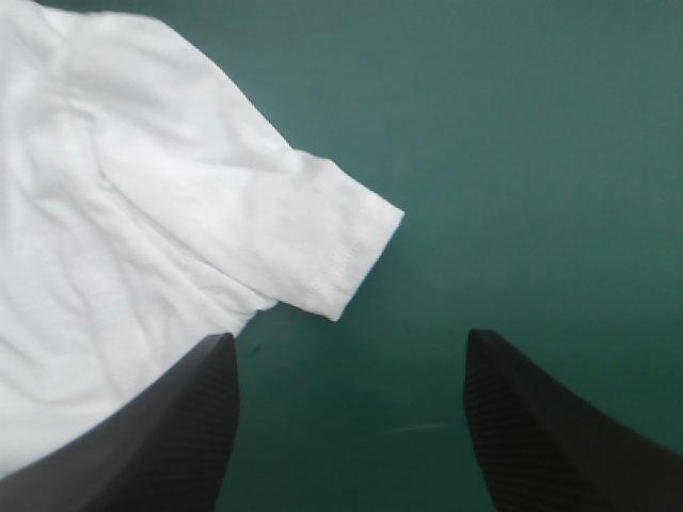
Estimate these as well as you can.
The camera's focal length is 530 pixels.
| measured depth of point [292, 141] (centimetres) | 26.4 |
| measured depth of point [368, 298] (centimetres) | 26.9 |
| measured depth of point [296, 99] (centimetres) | 26.4 |
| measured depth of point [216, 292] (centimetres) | 25.5 |
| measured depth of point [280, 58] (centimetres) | 26.3 |
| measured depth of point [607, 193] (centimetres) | 27.1 |
